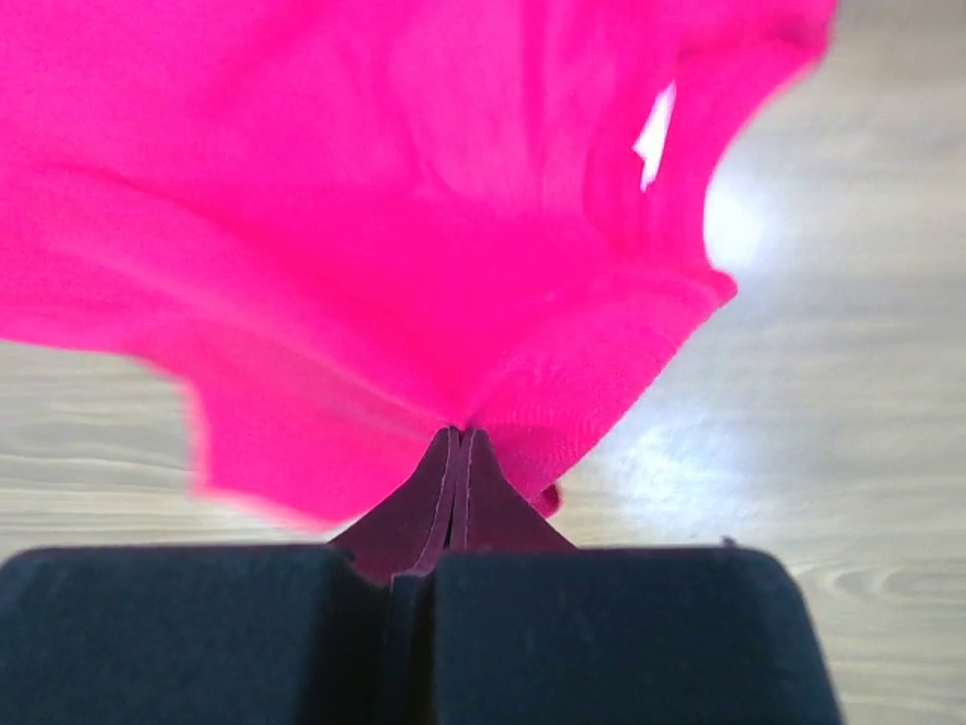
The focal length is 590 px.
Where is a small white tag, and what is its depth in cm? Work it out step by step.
Position in the image: (649, 147)
Endpoints: (640, 185), (660, 94)
Size in pixels = sqrt((660 - 640)^2 + (185 - 94)^2) = 93 px
Real size ≈ 3.9 cm
Distance = focal length * real size / size in pixels = 590 * 3.9 / 93 = 24.7 cm
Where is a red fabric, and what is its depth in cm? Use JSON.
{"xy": [370, 219], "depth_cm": 27.3}
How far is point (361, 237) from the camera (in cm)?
27.4
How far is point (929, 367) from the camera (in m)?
0.27
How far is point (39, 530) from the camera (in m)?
0.31
